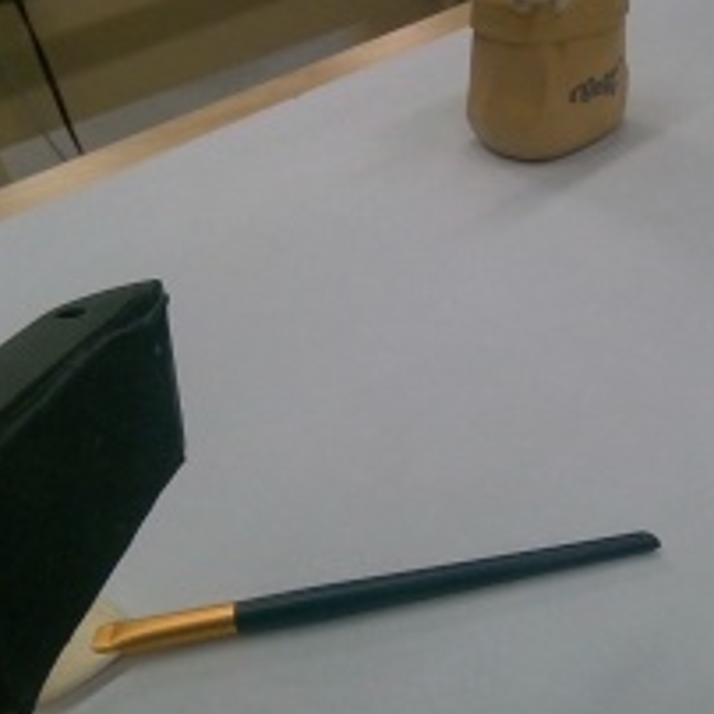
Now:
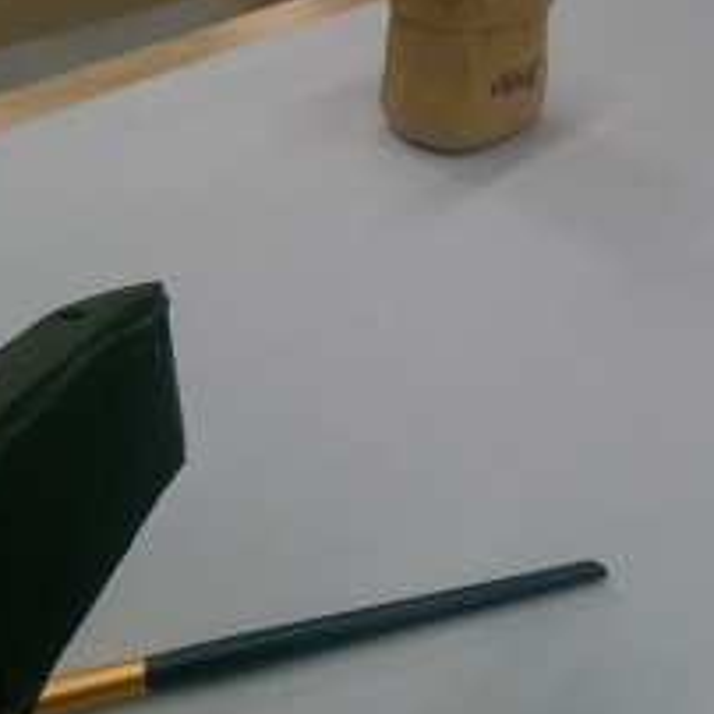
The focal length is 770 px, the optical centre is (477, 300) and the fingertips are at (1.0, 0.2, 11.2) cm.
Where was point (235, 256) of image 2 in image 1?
[327, 264]
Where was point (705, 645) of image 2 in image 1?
out of view
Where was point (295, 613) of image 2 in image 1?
[368, 570]
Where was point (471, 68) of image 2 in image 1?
[549, 79]
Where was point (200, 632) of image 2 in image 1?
[283, 583]
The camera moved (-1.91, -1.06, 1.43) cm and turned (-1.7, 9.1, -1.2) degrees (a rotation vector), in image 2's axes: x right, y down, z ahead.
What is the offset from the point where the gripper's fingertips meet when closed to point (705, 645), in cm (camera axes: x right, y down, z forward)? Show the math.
Match in image 1: out of view, so can't triangulate
Depth ≈ 18.5 cm
Right of the camera = (x - centre x) * depth / focal length = (705 - 477) * 18.5 / 770 = 5.5 cm
Down from the camera = (y - centre y) * depth / focal length = (645 - 300) * 18.5 / 770 = 8.3 cm
From the fingertips = (right, down, depth) - fingertips = (5.5, 8.3, 18.5) - (1.0, 0.2, 11.2) = (4.5, 8.1, 7.3) cm
Would the fingertips close on that exact spot? no
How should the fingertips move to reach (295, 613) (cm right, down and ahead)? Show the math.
Match in image 1: (368, 570)
Lens distortion: small
Corrected for the turn = (368, 570) rotated by (1.7, -9.1, 1.2) degrees = (235, 550)
Disparity in y = 550 - 613 = -63 px
Pixels from centre = 550 - 300 = 250 px
Depth = (focal length * move down - pixels from centre * move ahead) / disparity = (770 * (-1.06) - 250 * 1.43) / (-63) = (-816.2 - 357.5) / (-63) = -1173.7 / (-63) = 18.6 cm
Right of the camera = (x - centre x) * depth / focal length = (295 - 477) * 18.6 / 770 = -4.4 cm
Down from the camera = (y - centre y) * depth / focal length = (613 - 300) * 18.6 / 770 = 7.6 cm
From the fingertips = (right, down, depth) - fingertips = (-4.4, 7.6, 18.6) - (1.0, 0.2, 11.2) = (-5.4, 7.4, 7.4) cm
Would the fingertips close on that exact spot? no
